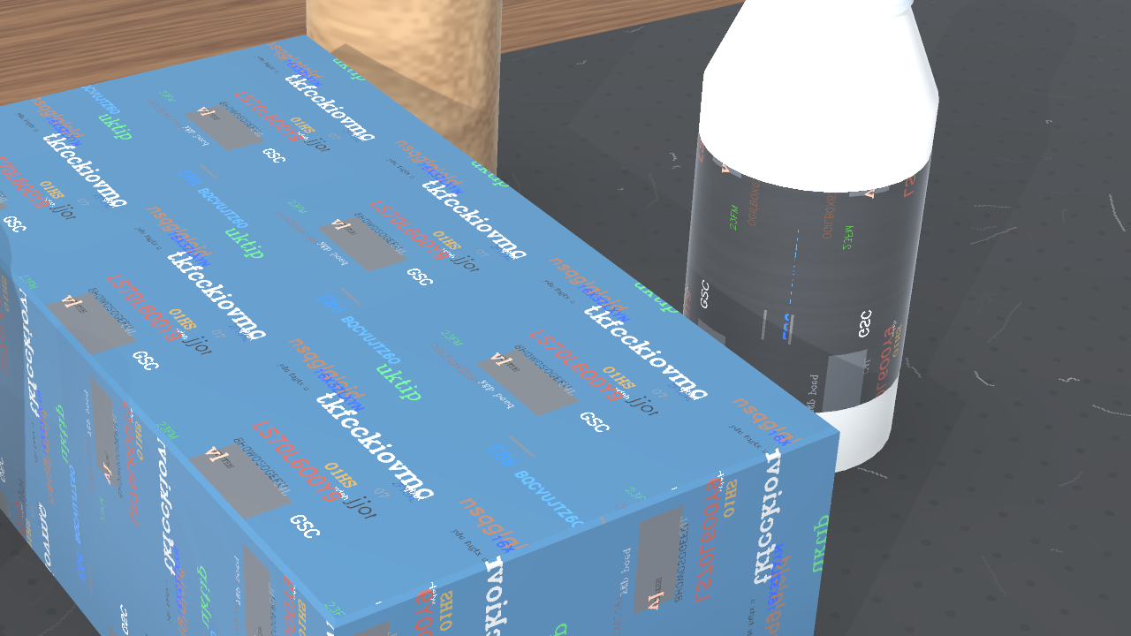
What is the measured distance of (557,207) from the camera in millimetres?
534

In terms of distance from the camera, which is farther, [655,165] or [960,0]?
[960,0]

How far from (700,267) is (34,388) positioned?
0.128m

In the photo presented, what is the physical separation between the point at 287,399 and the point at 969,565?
142mm

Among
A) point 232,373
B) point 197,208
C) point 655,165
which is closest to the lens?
point 232,373

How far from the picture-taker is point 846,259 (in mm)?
420

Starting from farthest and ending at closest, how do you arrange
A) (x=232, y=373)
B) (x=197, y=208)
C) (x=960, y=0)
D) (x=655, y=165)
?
(x=960, y=0)
(x=655, y=165)
(x=197, y=208)
(x=232, y=373)

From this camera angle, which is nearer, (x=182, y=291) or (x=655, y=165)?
(x=182, y=291)

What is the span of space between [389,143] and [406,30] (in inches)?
2.50

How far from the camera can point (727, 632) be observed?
36.1 cm

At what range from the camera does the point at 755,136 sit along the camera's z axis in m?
0.411

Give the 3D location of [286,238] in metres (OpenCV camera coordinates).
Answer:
(-0.048, -0.014, 0.396)

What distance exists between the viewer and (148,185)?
41.0 cm

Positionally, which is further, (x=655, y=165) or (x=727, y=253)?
(x=655, y=165)

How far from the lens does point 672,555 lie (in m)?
0.344

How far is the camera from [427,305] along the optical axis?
37.9 cm

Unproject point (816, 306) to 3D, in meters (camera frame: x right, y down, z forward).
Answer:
(0.047, -0.002, 0.425)

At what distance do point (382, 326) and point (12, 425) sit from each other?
7.6 cm

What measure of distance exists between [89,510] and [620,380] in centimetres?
9.3

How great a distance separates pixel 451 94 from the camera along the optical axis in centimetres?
49.6

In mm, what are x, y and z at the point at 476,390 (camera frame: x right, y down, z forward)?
(-14, 11, 358)

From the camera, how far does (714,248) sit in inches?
16.92

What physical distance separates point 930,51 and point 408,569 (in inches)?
13.38
